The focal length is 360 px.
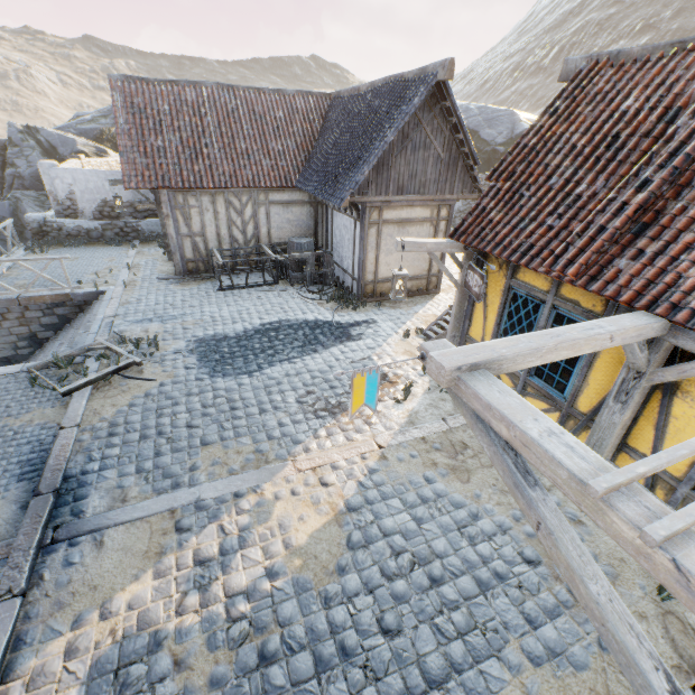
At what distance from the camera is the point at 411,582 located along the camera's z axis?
4196 mm

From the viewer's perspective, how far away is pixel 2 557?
426 cm

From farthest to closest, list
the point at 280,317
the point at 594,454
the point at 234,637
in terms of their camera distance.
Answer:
the point at 280,317 > the point at 234,637 > the point at 594,454

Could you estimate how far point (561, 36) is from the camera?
80304 mm

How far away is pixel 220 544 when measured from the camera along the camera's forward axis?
451 cm

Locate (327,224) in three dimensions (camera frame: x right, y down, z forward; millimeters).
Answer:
(-698, -4402, 12885)

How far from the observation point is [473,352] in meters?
3.03

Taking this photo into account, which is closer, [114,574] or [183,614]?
[183,614]

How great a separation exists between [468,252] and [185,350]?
664cm

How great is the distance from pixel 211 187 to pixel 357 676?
500 inches

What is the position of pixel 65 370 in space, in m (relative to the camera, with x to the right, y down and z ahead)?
(-6.07, 0.49, 7.71)

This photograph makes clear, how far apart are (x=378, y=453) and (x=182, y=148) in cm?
1187

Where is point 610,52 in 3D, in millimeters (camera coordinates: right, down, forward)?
(4348, -4883, 5972)

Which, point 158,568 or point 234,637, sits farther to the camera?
point 158,568

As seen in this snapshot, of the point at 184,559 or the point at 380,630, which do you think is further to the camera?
the point at 184,559

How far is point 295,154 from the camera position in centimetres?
1314

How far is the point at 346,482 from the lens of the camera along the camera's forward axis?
539 cm

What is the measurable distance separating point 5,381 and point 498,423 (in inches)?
368

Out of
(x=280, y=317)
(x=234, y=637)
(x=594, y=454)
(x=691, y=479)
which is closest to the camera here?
(x=594, y=454)

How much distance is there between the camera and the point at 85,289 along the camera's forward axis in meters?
11.6

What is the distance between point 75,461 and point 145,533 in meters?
1.99

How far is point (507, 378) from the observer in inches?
258

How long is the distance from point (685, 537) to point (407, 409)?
5221mm
